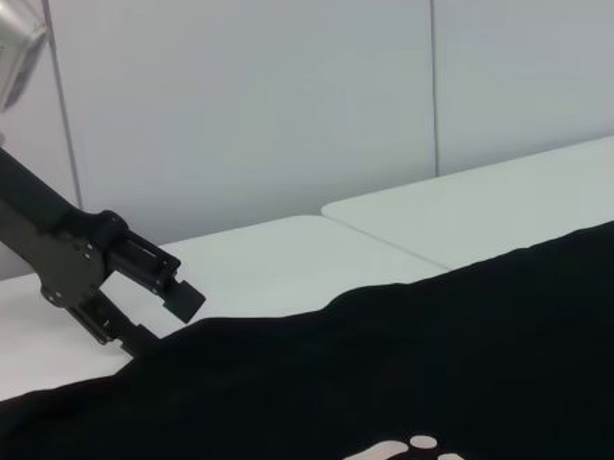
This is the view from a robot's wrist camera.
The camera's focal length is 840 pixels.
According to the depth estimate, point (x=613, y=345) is 52.2 centimetres from the camera.
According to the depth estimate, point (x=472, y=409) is 46.3 centimetres from the camera.
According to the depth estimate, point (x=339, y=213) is 85.0 centimetres from the camera.
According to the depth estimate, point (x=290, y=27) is 86.7 centimetres from the camera.
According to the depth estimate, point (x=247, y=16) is 84.6 centimetres from the camera.
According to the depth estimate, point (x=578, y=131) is 106.6 centimetres from the camera.
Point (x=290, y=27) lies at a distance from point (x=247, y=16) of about 4.8 centimetres.
